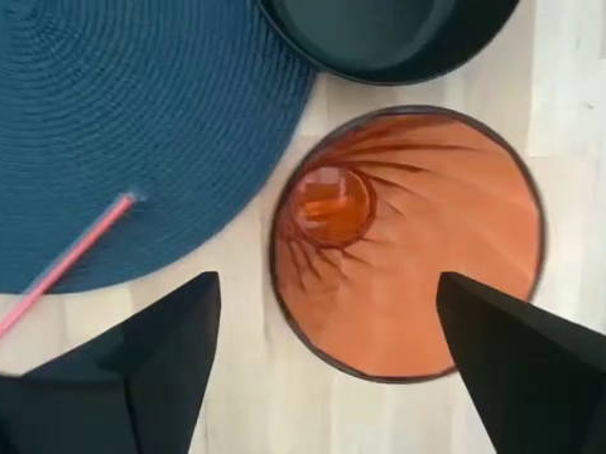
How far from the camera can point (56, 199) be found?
0.273m

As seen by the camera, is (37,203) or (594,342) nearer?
(594,342)

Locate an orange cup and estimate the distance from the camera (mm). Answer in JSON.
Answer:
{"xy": [405, 240], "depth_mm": 316}

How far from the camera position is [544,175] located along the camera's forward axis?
0.340 metres

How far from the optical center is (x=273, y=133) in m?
0.295

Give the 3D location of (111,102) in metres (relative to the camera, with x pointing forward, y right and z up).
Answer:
(0.273, -0.133, 0.087)

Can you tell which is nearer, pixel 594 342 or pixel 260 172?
pixel 594 342

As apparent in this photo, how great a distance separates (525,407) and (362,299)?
24.2cm

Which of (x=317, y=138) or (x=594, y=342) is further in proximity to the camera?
(x=317, y=138)

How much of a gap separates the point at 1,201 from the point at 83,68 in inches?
4.22

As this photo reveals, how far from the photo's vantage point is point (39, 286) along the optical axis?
10.85 inches

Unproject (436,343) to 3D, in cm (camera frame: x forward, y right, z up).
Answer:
(30.6, 9.9, -8.7)

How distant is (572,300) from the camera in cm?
34.9

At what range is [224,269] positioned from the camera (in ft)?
0.988

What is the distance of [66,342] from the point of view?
0.942 ft

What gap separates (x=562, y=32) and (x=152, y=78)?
324 mm

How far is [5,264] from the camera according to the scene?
270 millimetres

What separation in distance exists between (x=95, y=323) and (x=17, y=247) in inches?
2.98
